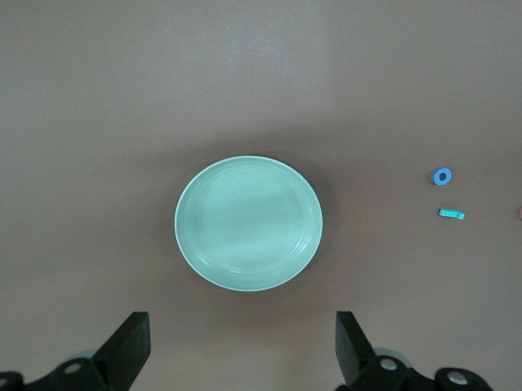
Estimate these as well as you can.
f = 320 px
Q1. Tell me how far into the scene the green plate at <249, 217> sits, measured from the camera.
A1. 44.1 centimeters

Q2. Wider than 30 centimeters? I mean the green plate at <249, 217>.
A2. no

